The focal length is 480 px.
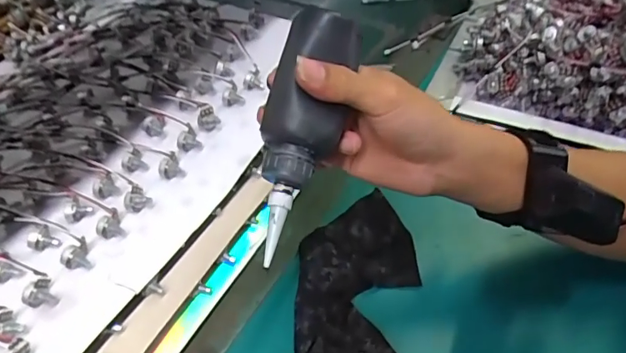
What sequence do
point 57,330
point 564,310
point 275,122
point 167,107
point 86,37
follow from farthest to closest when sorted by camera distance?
point 86,37, point 167,107, point 564,310, point 57,330, point 275,122

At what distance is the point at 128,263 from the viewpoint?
35.2cm

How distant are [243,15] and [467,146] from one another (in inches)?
14.06

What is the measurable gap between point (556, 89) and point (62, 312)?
0.474 metres

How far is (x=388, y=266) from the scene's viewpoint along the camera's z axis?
0.399 metres

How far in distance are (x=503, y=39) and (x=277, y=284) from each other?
1.144ft

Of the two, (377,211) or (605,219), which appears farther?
(377,211)

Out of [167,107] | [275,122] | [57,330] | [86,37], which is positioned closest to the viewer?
[275,122]

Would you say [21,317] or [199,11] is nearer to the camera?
[21,317]

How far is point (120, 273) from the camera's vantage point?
34.4cm

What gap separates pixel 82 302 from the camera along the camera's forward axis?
33.0 centimetres

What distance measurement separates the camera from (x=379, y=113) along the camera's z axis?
272mm

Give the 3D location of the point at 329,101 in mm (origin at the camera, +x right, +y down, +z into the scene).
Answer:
(9, -42, 268)

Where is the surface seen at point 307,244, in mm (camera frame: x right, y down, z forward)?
(-5, 57, 402)

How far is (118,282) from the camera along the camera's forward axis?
13.39 inches

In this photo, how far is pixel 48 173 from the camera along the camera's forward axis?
1.328 feet

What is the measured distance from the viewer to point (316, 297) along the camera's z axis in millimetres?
376

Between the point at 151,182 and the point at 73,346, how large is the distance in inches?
5.75

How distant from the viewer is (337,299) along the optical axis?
37.2cm

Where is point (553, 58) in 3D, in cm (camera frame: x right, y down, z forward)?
(23.2, -11.3, 46.9)

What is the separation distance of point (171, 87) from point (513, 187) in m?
0.326

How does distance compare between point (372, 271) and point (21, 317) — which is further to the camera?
point (372, 271)

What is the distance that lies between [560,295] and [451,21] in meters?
0.358
